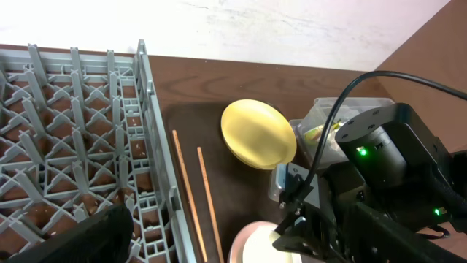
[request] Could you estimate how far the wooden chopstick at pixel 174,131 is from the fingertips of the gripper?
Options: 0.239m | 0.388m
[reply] 0.388m
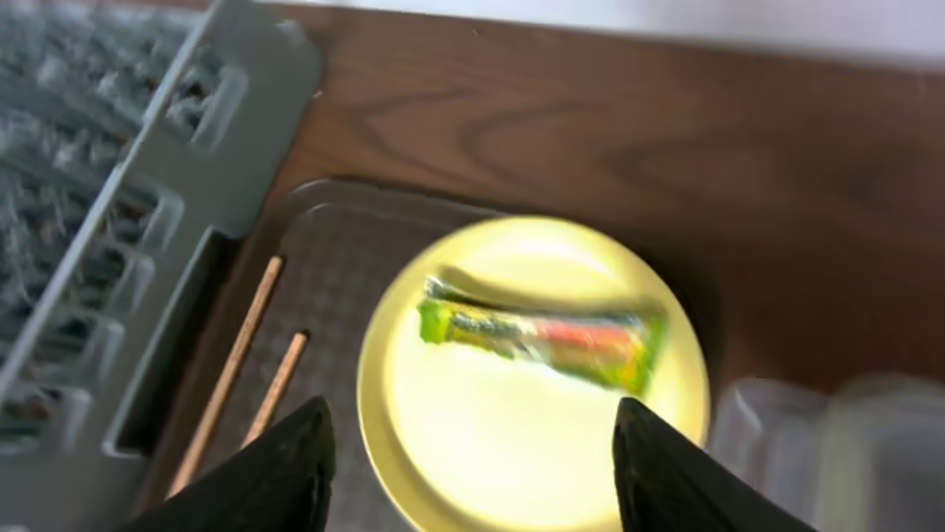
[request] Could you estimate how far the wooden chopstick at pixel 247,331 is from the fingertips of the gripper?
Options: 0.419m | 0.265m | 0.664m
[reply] 0.265m
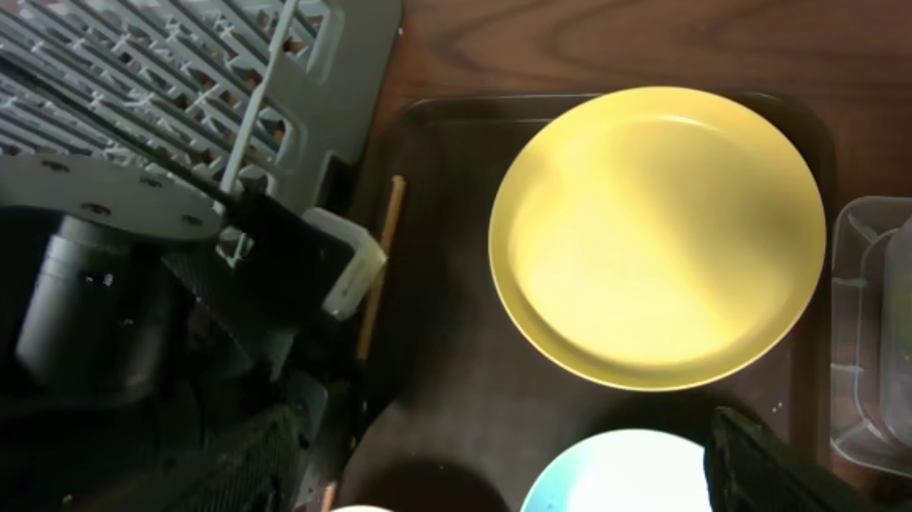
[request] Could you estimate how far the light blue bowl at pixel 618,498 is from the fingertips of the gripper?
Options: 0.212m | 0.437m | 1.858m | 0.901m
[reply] 0.212m
